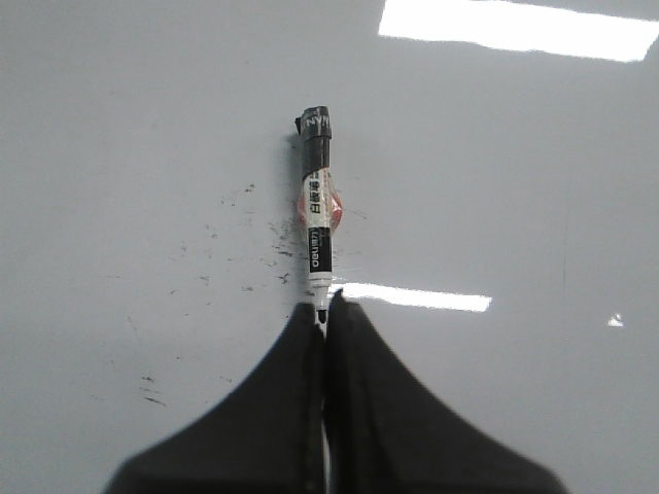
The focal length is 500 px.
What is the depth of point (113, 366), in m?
0.311
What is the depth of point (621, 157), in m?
0.368
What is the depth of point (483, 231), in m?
0.349
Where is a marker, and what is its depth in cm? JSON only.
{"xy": [319, 205], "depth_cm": 31.4}
